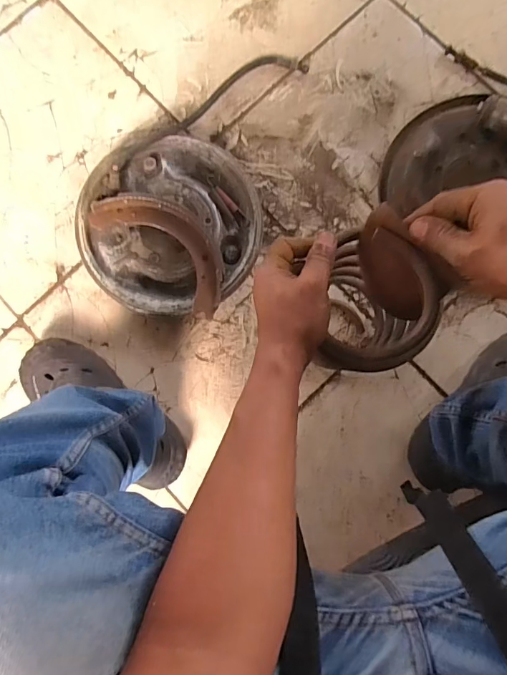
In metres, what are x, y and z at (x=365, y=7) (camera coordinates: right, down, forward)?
(0.184, -0.543, 0.711)

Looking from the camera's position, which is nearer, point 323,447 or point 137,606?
point 137,606

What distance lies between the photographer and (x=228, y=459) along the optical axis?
0.315m

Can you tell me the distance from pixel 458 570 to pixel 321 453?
13.27 inches

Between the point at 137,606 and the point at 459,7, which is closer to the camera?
the point at 137,606

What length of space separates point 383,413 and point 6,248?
64.9 centimetres

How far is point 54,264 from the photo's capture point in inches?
27.58

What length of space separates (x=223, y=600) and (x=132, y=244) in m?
0.515

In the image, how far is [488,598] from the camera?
303 mm

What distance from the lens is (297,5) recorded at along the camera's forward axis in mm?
708

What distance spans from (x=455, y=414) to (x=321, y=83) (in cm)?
54.9

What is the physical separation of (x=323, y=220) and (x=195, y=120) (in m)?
0.263

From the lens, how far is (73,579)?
25.0 centimetres

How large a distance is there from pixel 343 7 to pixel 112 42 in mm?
384

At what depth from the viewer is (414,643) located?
0.311 m

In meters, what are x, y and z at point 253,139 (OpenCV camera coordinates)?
(-0.001, -0.319, 0.700)

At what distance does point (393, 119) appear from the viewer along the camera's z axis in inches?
27.41

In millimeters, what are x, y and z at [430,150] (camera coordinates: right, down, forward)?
(263, -278, 648)

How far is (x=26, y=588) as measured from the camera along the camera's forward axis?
0.230 meters

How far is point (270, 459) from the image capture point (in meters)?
0.322

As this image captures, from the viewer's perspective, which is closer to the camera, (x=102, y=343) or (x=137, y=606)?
(x=137, y=606)
